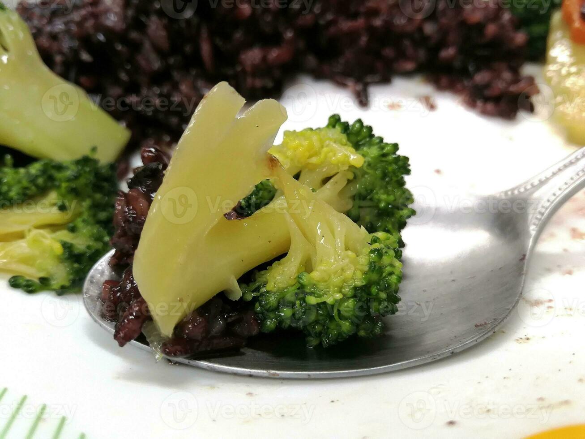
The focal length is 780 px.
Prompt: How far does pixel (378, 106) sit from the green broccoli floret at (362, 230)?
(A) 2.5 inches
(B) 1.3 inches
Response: A

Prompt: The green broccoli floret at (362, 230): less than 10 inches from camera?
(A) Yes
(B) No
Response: A

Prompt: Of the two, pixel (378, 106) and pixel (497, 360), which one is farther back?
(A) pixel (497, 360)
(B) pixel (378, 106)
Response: B

